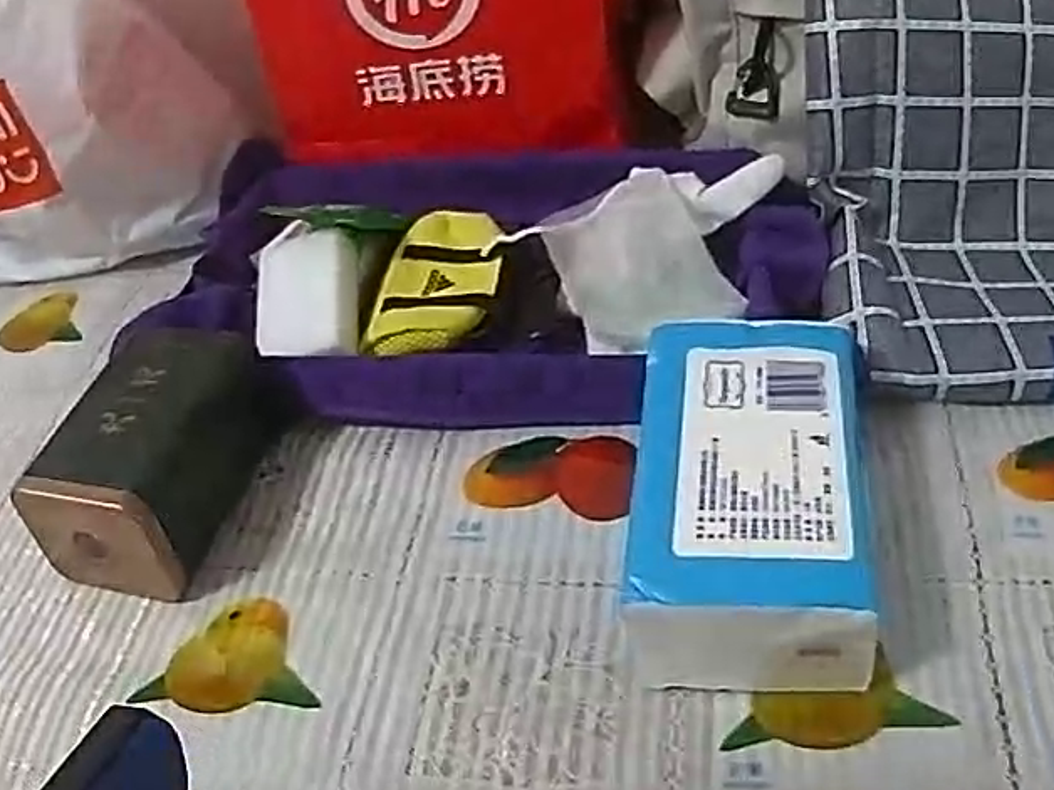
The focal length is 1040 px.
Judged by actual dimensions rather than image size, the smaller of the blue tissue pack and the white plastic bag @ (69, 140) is the blue tissue pack.
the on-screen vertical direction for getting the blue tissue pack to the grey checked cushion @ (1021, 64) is up
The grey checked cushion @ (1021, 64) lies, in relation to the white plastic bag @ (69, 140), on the right side of it in the image.
